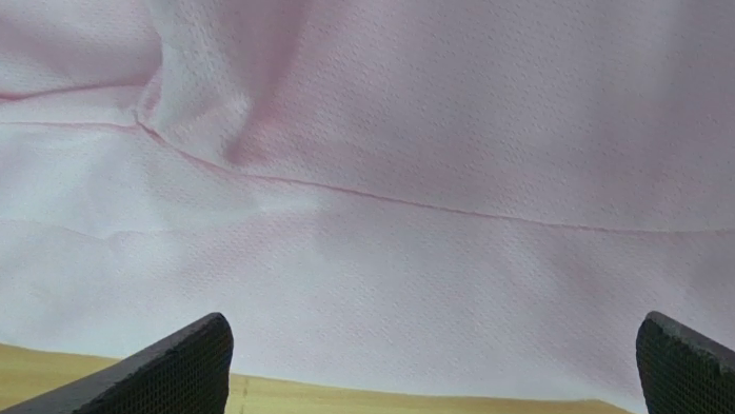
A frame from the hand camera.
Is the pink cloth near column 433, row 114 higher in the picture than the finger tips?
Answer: Yes
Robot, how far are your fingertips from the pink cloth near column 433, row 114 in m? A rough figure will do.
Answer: Approx. 0.06 meters
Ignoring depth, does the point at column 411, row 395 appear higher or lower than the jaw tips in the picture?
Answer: Lower
